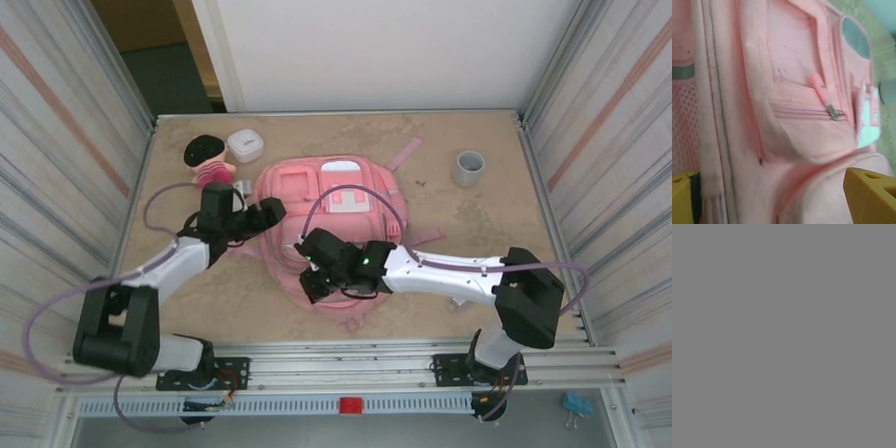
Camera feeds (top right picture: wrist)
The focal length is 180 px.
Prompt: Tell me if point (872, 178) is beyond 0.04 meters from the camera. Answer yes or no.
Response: Yes

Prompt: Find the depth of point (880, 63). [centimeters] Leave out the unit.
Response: 56.7

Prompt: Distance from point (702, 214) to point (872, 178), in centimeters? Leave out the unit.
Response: 7.8

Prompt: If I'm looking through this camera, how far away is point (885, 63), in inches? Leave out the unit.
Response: 23.9

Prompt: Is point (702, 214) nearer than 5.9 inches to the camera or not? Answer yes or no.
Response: Yes

